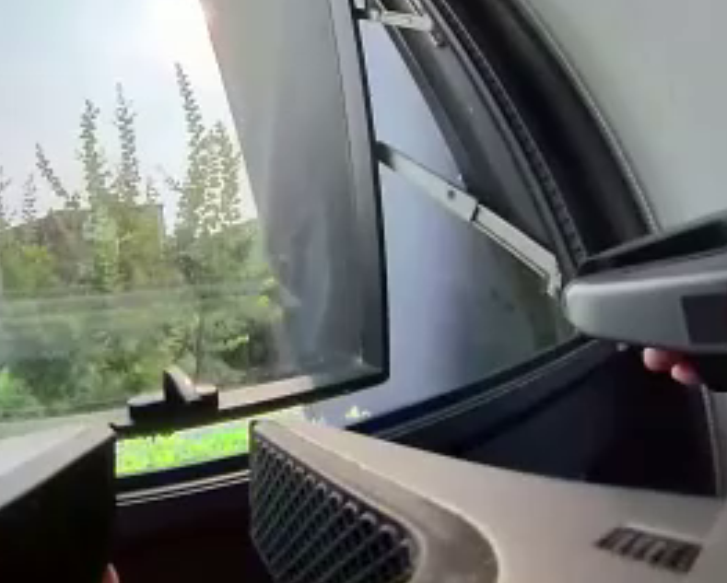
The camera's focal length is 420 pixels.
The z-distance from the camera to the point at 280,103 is 57 centimeters.
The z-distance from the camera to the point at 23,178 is 37 centimeters.
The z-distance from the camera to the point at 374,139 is 63 centimeters.
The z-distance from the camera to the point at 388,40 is 59 centimeters.
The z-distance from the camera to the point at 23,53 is 34 centimeters.
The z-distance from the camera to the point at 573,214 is 42 centimeters.
